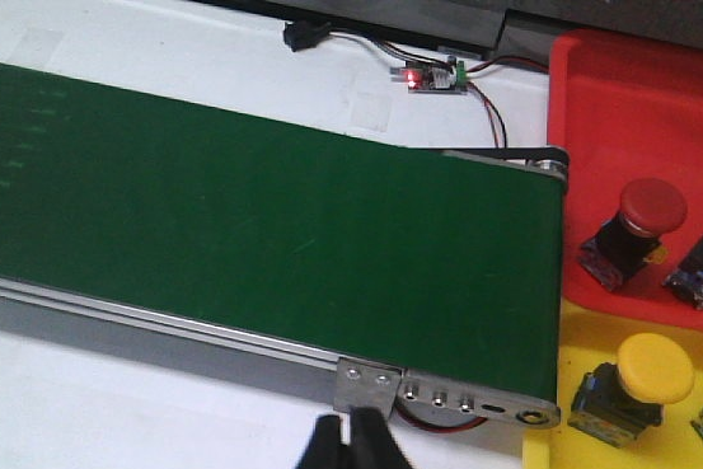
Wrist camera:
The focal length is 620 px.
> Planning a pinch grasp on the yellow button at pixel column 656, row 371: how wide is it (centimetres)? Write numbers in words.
Four centimetres
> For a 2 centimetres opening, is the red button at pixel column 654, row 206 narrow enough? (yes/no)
No
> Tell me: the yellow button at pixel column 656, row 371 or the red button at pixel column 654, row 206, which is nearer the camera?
The yellow button
